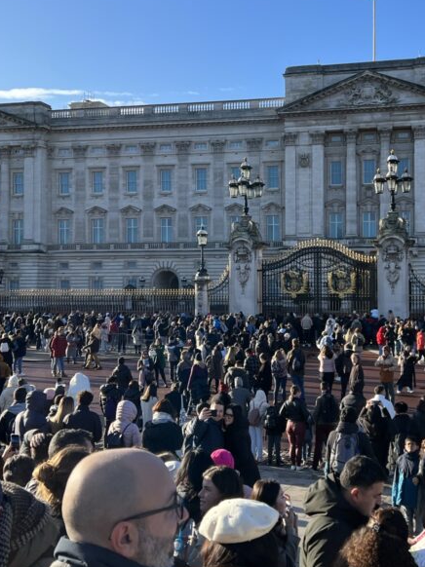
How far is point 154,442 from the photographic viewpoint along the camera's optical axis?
28.6 ft

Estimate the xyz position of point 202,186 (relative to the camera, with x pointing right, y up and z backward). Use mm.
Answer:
(-793, 7750, -57107)

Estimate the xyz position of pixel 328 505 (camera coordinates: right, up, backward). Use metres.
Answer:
(0.77, -1.47, -4.78)

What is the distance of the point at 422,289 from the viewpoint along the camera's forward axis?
31.6 meters

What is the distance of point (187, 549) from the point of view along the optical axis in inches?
198

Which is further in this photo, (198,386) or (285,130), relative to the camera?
(285,130)

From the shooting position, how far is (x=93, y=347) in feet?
84.3

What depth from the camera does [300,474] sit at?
470 inches

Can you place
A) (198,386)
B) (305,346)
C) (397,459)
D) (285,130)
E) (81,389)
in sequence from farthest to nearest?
(285,130) → (305,346) → (198,386) → (81,389) → (397,459)

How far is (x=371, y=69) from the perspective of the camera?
167 ft

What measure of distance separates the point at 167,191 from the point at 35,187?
10.7 metres

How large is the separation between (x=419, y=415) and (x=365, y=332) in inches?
735

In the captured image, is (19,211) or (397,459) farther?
(19,211)

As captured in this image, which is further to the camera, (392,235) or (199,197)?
(199,197)

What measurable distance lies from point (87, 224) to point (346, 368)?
43.5 metres

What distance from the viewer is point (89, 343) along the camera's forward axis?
2601 centimetres

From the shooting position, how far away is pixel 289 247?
2046 inches

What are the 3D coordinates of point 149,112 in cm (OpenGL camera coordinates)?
(-511, 1398, -5855)

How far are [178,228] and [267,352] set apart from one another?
3849 cm

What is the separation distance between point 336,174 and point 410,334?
101 ft

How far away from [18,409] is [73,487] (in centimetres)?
850

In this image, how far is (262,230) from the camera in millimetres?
55824

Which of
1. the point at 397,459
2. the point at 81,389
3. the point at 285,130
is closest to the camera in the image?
the point at 397,459
